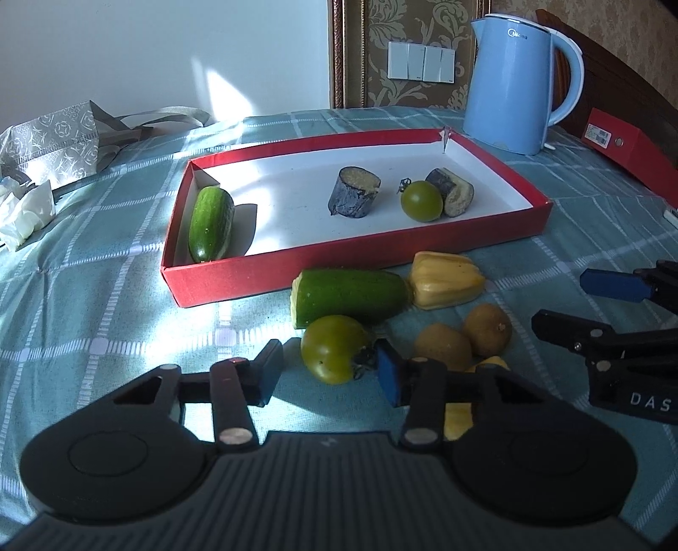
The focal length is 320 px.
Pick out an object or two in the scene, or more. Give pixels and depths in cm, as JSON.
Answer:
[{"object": "small green tomato", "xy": [420, 200], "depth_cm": 23.9}, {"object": "checked teal tablecloth", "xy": [106, 271], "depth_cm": 21.6}, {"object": "shallow red tray", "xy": [271, 276], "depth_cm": 19.1}, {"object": "cucumber", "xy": [211, 224], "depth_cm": 21.1}, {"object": "loose green tomato", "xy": [335, 349], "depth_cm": 13.6}]

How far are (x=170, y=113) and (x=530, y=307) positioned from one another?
22.84 inches

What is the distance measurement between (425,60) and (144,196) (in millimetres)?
638

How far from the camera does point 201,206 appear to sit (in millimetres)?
223

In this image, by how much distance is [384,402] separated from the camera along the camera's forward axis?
147 mm

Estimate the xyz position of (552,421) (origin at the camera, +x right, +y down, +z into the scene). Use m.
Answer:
(0.053, 0.036, 0.055)

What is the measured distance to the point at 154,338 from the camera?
17.3 centimetres

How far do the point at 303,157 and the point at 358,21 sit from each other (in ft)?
1.405

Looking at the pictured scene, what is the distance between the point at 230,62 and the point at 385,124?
393 mm

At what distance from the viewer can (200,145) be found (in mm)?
423

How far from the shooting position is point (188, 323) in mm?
183

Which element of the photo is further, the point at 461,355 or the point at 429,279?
the point at 429,279

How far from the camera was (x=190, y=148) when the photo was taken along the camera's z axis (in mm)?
420

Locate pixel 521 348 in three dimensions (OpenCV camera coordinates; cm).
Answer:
(11.9, 4.9, 16.4)

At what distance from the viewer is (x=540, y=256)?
0.229m

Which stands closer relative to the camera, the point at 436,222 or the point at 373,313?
the point at 373,313

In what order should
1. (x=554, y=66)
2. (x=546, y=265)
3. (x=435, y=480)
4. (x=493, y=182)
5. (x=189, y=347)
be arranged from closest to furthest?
(x=435, y=480) < (x=189, y=347) < (x=546, y=265) < (x=493, y=182) < (x=554, y=66)

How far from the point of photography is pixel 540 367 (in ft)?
0.502
